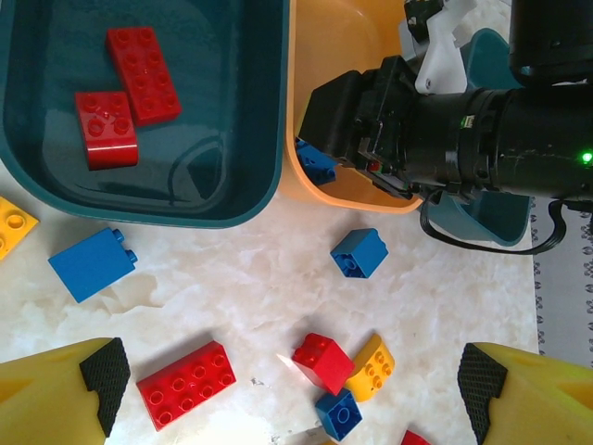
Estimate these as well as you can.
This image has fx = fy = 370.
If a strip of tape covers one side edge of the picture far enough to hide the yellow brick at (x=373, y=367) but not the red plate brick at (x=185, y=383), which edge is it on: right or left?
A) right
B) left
A
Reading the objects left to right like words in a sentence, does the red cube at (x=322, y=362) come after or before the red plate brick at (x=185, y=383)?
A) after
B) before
A
